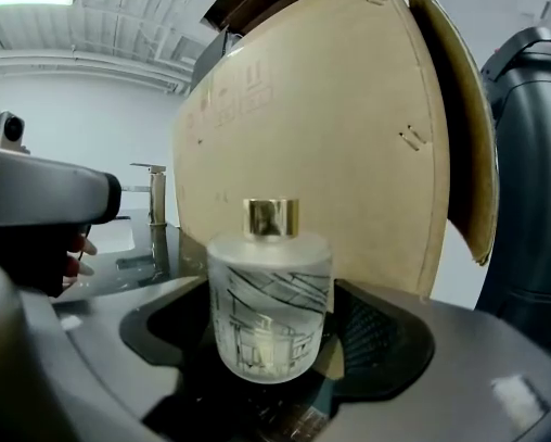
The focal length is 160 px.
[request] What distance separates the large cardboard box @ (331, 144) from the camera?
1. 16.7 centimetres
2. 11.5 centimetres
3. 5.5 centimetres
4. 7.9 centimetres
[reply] 2
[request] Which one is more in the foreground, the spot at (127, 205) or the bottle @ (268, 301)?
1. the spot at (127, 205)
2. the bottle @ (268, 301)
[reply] 2
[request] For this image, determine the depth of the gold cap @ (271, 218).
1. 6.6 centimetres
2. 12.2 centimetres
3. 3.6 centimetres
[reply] 1
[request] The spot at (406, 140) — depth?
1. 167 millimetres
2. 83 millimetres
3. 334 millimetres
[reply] 2
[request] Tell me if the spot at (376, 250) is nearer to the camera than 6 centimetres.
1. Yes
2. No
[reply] 2
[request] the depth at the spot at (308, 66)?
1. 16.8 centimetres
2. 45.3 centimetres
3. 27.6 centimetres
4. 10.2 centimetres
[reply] 4
